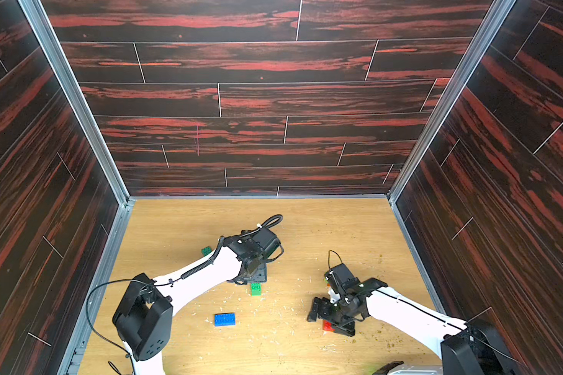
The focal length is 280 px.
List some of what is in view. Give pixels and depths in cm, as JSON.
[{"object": "blue 2x4 lego brick", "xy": [226, 319], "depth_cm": 86.9}]
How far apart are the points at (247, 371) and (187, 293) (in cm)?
44.0
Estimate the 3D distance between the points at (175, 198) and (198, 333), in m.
0.612
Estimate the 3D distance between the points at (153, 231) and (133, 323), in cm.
67.7
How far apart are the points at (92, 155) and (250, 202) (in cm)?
63.4
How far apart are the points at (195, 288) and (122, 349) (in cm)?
17.5
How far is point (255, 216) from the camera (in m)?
1.164
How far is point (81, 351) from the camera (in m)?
0.846
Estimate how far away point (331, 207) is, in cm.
118.6
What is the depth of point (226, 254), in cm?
58.5
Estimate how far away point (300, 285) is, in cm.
96.6
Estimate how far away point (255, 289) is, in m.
0.917
